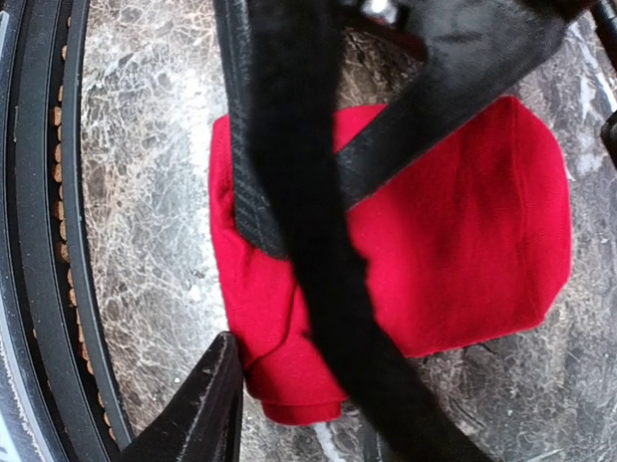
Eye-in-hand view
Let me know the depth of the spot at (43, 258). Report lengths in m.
Roughly 0.109 m.
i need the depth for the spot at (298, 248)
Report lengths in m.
Approximately 0.083 m.
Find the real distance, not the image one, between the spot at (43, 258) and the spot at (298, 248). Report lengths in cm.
Somewhere around 10.8 cm.
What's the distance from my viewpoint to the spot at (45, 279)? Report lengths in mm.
The camera is 109 mm from the spot at (45, 279).
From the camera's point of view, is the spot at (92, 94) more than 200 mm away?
no
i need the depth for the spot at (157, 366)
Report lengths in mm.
Approximately 108 mm.
